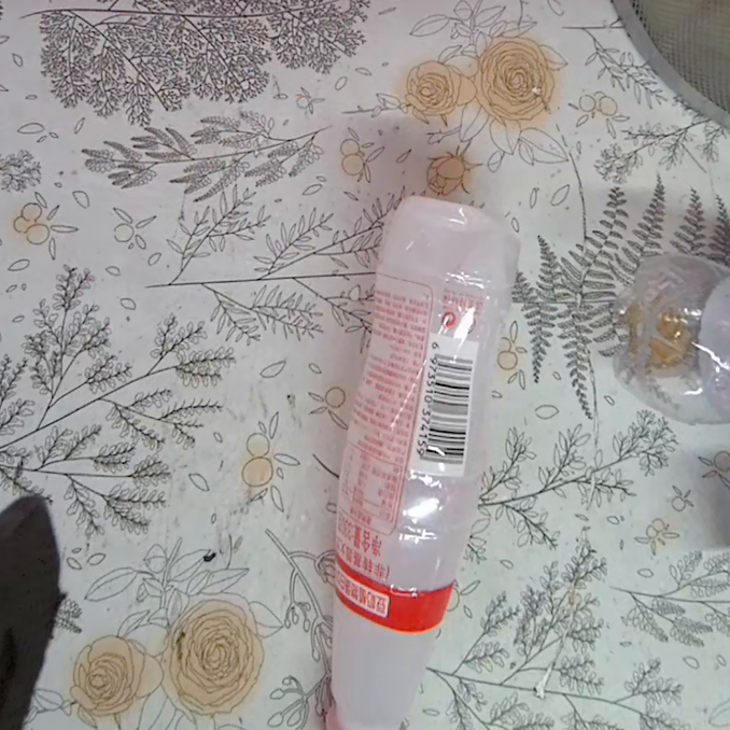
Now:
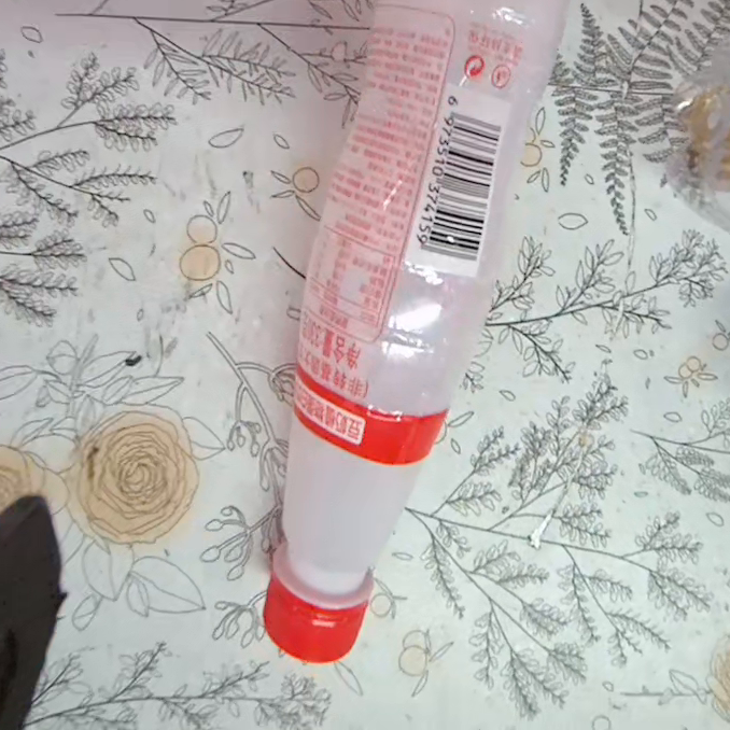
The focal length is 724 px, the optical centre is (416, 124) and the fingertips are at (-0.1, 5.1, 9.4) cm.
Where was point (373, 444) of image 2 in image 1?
[396, 616]
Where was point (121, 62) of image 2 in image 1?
[193, 318]
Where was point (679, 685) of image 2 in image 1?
out of view
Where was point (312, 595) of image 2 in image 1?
out of view
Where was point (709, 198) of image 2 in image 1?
[653, 384]
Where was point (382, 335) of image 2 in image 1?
[397, 528]
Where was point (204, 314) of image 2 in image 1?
[262, 514]
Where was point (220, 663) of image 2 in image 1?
out of view
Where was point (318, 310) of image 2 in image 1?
[348, 510]
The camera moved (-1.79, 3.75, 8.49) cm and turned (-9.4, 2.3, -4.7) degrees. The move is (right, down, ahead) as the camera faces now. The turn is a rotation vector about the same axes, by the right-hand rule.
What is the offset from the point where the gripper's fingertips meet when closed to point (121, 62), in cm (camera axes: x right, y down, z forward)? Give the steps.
Match in image 1: (193, 318)
Lens distortion: small, but non-square pixels can throw off triangulation
Depth by eye ~ 23.7 cm
Right of the camera = (x - centre x) * depth / focal length = (121 - 416) * 23.7 / 724 = -9.7 cm
Down from the camera = (y - centre y) * depth / focal length = (62 - 124) * 23.7 / 724 = -2.0 cm
From the fingertips = (right, down, depth) - fingertips = (-9.7, -2.0, 23.7) - (-0.1, 5.1, 9.4) = (-9.6, -7.1, 14.3) cm
Between the fingers? no
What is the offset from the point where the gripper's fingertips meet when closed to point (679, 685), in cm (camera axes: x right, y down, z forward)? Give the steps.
Match in image 1: out of view, so can't triangulate
Depth by eye ~ 25.1 cm
Right of the camera ~ 9.2 cm
Down from the camera ~ 18.2 cm
From the fingertips = (right, down, depth) - fingertips = (9.2, 18.2, 25.1) - (-0.1, 5.1, 9.4) = (9.3, 13.1, 15.7) cm
Between the fingers? no
